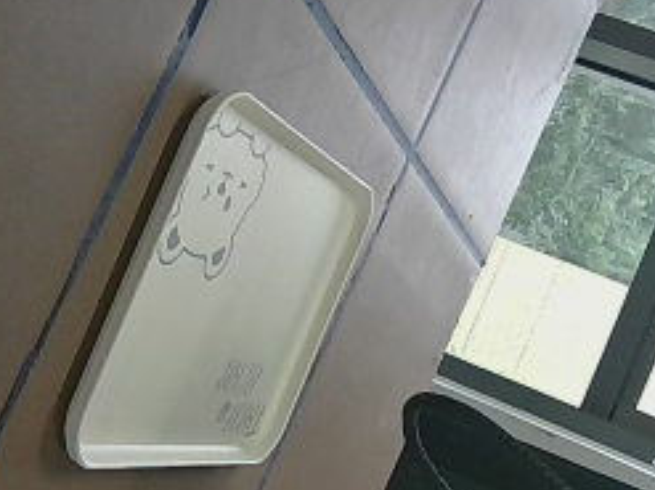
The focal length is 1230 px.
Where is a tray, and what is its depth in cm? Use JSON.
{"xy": [247, 252], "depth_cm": 77.5}
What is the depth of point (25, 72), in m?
0.50
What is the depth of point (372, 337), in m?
1.09
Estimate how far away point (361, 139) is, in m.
0.88
